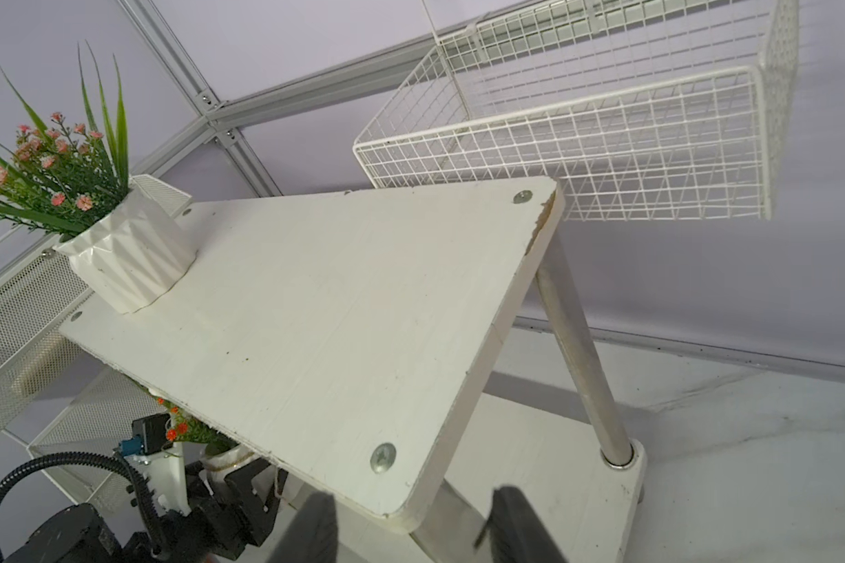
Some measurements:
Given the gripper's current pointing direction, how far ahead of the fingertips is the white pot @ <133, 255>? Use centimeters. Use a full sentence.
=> Only counting the approach direction, the white pot @ <133, 255> is forward of the fingertip plane by 29.9 centimeters.
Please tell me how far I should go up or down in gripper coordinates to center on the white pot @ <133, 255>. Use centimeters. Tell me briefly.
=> The gripper should go 9.7 centimeters down.
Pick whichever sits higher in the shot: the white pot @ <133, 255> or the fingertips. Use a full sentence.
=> The white pot @ <133, 255> is higher in the shot.
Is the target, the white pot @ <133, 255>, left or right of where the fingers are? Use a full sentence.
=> The lateral correction needed for the white pot @ <133, 255> is to the left.
